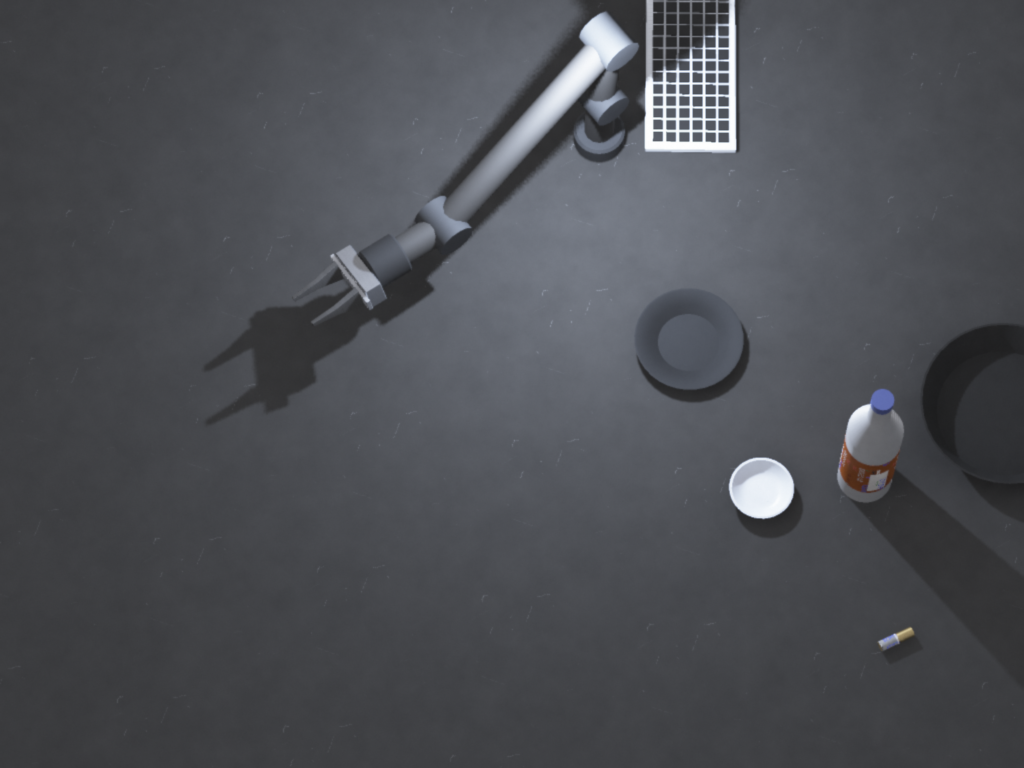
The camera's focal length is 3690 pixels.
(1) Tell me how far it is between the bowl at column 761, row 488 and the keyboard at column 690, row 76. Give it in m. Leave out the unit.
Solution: 0.64
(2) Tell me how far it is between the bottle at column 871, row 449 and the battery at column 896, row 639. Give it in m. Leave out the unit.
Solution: 0.28
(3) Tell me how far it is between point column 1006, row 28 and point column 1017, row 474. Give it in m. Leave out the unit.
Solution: 0.69
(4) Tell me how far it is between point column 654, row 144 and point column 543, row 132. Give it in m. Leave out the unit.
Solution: 0.28
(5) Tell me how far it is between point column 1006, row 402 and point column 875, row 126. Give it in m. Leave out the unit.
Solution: 0.46
